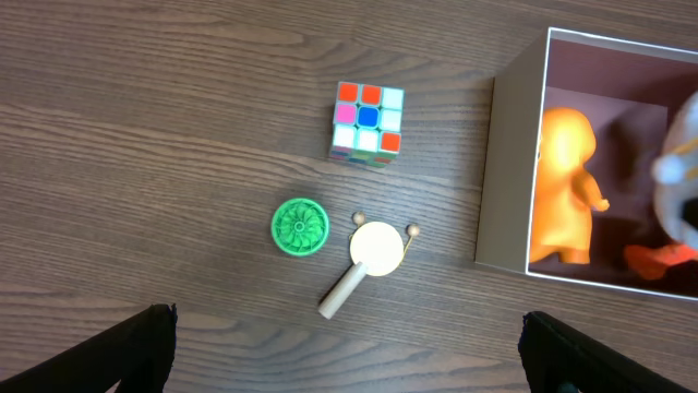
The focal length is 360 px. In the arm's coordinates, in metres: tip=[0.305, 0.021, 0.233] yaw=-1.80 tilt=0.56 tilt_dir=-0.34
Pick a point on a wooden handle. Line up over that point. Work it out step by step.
Wooden handle: at (352, 277)
Going straight down, the gripper lands at: (332, 260)
Error right in the image ≈ 0.019 m
Error up in the image ≈ -0.015 m
Image right, in the arm's axes = (cos(yaw), sin(yaw)) = (cos(-1.80), sin(-1.80)) = (-0.227, -0.974)
Image up, in the arm's axes = (-sin(yaw), cos(yaw)) = (0.974, -0.227)
Move = error right × image right + error up × image up = 0.019 × (-0.227, -0.974) + (-0.015) × (0.974, -0.227) = (-0.019, -0.015) m
Goal = tip + move = (0.305, 0.021) + (-0.019, -0.015) = (0.286, 0.006) m
Length of the move = √((-0.019)² + (-0.015)²) = 0.024 m
Already lined up (within 0.02 m)? 0.024 ≥ 0.02, so no
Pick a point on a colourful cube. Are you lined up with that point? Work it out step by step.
Colourful cube: at (366, 138)
Going straight down, the gripper lands at: (332, 260)
Error right in the image ≈ 0.026 m
Error up in the image ≈ 0.103 m
Image right, in the arm's axes = (cos(yaw), sin(yaw)) = (cos(-1.80), sin(-1.80)) = (-0.227, -0.974)
Image up, in the arm's axes = (-sin(yaw), cos(yaw)) = (0.974, -0.227)
Move = error right × image right + error up × image up = 0.026 × (-0.227, -0.974) + 0.103 × (0.974, -0.227) = (0.094, -0.049) m
Goal = tip + move = (0.305, 0.021) + (0.094, -0.049) = (0.399, -0.028) m
Length of the move = √(0.094² + (-0.049)²) = 0.106 m
Lined up (within 0.02 m)? 0.106 ≥ 0.02, so no
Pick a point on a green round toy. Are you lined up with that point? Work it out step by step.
Green round toy: at (301, 219)
Going straight down, the gripper lands at: (332, 260)
Error right in the image ≈ -0.027 m
Error up in the image ≈ 0.037 m
Image right, in the arm's axes = (cos(yaw), sin(yaw)) = (cos(-1.80), sin(-1.80)) = (-0.227, -0.974)
Image up, in the arm's axes = (-sin(yaw), cos(yaw)) = (0.974, -0.227)
Move = error right × image right + error up × image up = -0.027 × (-0.227, -0.974) + 0.037 × (0.974, -0.227) = (0.042, 0.018) m
Goal = tip + move = (0.305, 0.021) + (0.042, 0.018) = (0.347, 0.039) m
Length of the move = √(0.042² + 0.018²) = 0.046 m
Lined up (within 0.02 m)? 0.046 ≥ 0.02, so no
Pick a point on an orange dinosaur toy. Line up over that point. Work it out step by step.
Orange dinosaur toy: at (568, 192)
Going straight down, the gripper lands at: (332, 260)
Error right in the image ≈ 0.194 m
Error up in the image ≈ 0.060 m
Image right, in the arm's axes = (cos(yaw), sin(yaw)) = (cos(-1.80), sin(-1.80)) = (-0.227, -0.974)
Image up, in the arm's axes = (-sin(yaw), cos(yaw)) = (0.974, -0.227)
Move = error right × image right + error up × image up = 0.194 × (-0.227, -0.974) + 0.060 × (0.974, -0.227) = (0.014, -0.203) m
Goal = tip + move = (0.305, 0.021) + (0.014, -0.203) = (0.319, -0.182) m
Length of the move = √(0.014² + (-0.203)²) = 0.203 m
Already lined up (within 0.02 m)? 0.203 ≥ 0.02, so no
